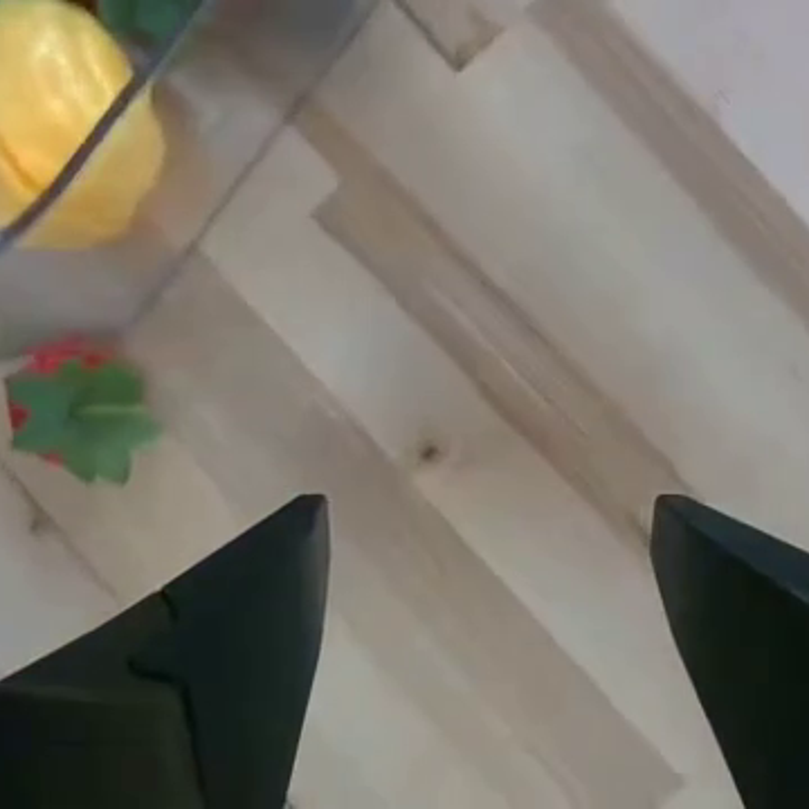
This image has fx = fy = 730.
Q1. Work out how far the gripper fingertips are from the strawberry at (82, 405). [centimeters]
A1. ~13.4 centimeters

